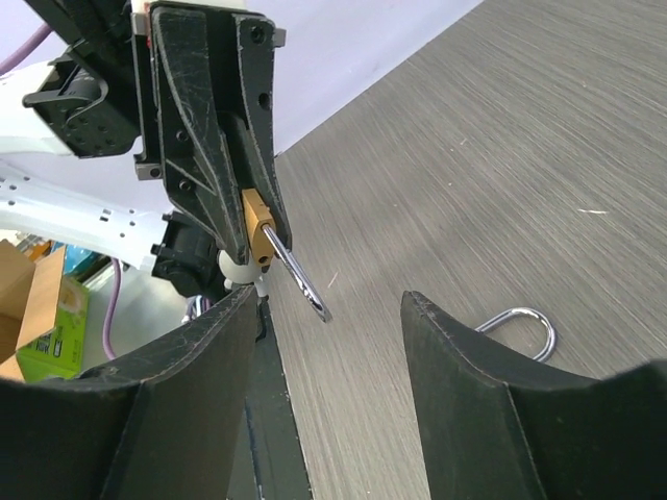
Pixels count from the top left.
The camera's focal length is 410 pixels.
Prompt: What's the forward offset of the held padlock at (256, 224) from the fingertips along the tool axis? No need to be exact.
Response: 46 mm

Prompt: Test item: indicate whether the held padlock at (256, 224) is located left or right of the gripper.
Response: left

